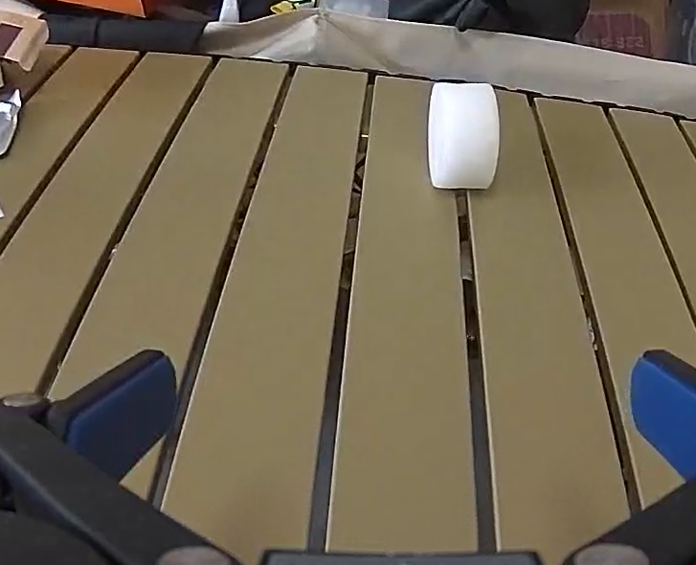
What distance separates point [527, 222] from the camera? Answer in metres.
0.395 meters
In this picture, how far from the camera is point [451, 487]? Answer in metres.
0.265 meters
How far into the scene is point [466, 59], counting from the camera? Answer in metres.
0.536 meters
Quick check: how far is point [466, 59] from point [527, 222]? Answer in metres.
0.199 meters
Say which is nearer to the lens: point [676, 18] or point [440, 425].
point [440, 425]
